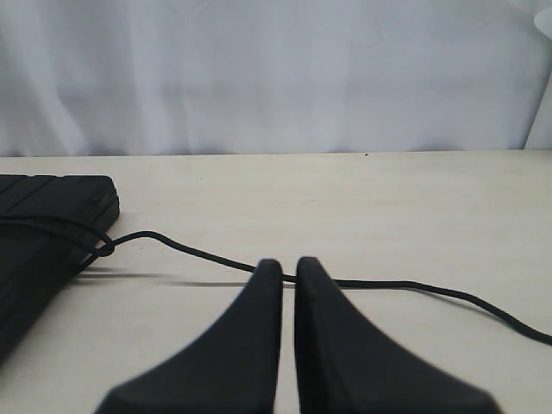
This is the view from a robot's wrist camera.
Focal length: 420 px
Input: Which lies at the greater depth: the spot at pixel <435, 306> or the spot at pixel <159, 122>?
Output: spot at pixel <159, 122>
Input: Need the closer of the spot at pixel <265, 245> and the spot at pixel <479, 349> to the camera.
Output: spot at pixel <479, 349>
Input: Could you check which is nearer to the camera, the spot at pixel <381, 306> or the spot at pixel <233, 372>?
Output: spot at pixel <233, 372>
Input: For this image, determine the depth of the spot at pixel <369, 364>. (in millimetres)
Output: 65
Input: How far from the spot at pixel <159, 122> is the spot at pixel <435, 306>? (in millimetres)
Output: 531
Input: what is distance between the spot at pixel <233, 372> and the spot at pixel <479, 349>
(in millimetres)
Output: 367
